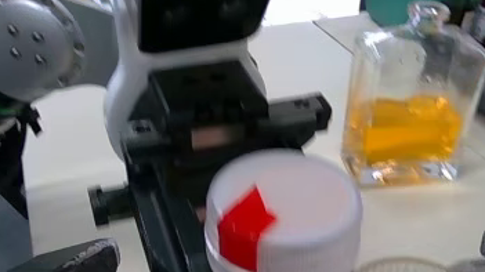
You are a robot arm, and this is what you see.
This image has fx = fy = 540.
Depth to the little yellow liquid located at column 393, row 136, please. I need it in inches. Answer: Close to 17.1 in.
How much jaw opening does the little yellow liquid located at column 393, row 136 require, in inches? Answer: 3.6 in or so.
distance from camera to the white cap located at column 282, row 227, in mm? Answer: Roughly 112 mm.
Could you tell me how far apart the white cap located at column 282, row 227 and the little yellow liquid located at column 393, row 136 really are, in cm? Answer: That's roughly 34.5 cm.
